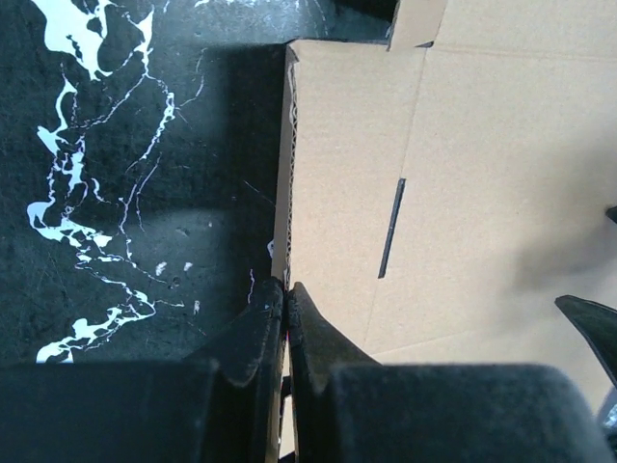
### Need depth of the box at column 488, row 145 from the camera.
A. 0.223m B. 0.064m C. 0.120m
A. 0.223m

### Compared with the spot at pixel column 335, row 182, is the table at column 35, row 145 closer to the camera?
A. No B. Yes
B. Yes

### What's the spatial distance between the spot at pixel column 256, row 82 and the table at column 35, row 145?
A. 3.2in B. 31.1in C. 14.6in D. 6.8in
A. 3.2in

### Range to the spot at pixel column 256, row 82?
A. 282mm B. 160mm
B. 160mm

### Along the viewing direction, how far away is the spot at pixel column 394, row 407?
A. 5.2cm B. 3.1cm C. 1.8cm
B. 3.1cm

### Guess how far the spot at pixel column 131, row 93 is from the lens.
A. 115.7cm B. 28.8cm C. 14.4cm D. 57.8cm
C. 14.4cm

